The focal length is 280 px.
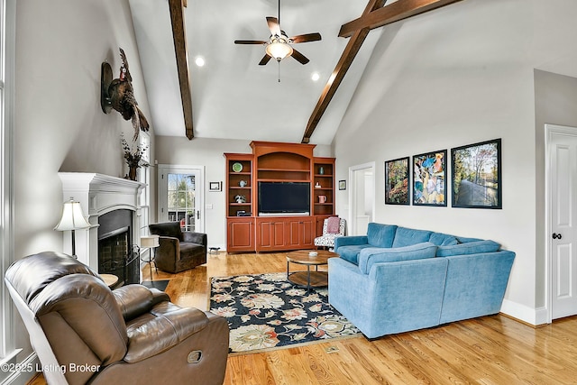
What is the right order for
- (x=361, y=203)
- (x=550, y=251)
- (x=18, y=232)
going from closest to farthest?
(x=18, y=232), (x=550, y=251), (x=361, y=203)

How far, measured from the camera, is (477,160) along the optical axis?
11.2ft

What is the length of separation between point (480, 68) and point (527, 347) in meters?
3.03

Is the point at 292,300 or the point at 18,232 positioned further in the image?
the point at 292,300

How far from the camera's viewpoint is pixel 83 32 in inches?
110

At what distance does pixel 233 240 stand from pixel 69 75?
177 inches

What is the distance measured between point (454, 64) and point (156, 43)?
15.3 ft

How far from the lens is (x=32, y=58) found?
6.70ft

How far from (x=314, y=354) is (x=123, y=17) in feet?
16.1

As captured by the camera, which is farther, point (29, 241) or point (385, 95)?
point (385, 95)

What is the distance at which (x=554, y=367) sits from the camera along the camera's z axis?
2.16 m

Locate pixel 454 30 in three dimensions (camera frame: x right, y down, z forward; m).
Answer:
(2.16, -2.11, 3.61)

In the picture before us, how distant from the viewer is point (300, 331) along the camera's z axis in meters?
2.71

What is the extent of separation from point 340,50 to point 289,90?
129 cm

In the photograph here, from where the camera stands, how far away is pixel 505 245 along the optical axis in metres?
3.10

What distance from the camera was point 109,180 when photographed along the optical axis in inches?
113

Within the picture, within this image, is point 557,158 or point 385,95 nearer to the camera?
point 557,158

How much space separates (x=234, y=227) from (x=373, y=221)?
308cm

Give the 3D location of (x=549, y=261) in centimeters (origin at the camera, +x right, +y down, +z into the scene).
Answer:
(274, 73, 292)

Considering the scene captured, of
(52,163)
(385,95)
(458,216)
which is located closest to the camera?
(52,163)

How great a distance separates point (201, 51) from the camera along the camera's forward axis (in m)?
4.91

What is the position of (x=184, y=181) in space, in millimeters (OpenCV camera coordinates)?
(-2460, -256, 6559)

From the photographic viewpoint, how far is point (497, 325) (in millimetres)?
2848
